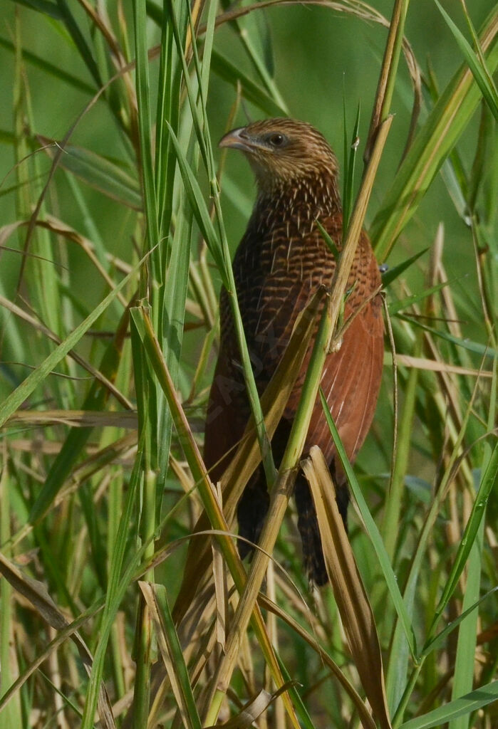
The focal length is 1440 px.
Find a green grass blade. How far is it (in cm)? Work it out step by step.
Pixel: (98, 173)
Endpoints: (39, 138), (142, 200)
Size in the image = sqrt((142 - 39)**2 + (200 - 138)**2) = 120 px
True size ~ 6.5 cm
Distance from the camera = focal length * true size / size in the image = 1440 * 6.5 / 120 = 78.0 cm
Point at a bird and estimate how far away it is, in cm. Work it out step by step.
Pixel: (273, 314)
Endpoints: (295, 121), (310, 580)
Size in the image = sqrt((310 - 295)**2 + (580 - 121)**2) = 459 px
True size ~ 24.0 cm
Distance from the camera = focal length * true size / size in the image = 1440 * 24.0 / 459 = 75.3 cm
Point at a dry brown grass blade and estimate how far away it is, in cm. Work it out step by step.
Pixel: (249, 453)
Endpoints: (176, 621), (321, 292)
Size in the image = sqrt((321 - 176)**2 + (621 - 292)**2) = 360 px
True size ~ 15.5 cm
Distance from the camera = focal length * true size / size in the image = 1440 * 15.5 / 360 = 62.0 cm
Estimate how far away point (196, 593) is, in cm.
64.9
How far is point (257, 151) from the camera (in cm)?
88.6
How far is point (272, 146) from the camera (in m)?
0.886
